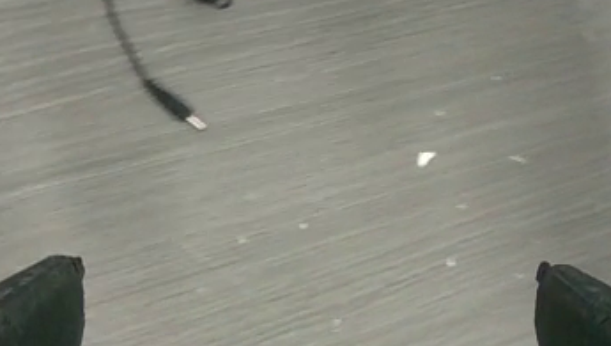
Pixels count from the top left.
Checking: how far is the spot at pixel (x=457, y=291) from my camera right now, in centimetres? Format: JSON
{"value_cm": 44.7}
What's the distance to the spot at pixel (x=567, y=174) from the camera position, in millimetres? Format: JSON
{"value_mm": 476}
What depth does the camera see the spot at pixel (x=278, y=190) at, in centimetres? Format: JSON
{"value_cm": 40.5}
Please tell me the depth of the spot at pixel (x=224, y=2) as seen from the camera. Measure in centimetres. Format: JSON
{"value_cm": 38.9}
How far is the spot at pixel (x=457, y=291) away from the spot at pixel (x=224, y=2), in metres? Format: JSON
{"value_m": 0.211}
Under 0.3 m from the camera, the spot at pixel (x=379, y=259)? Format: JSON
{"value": false}
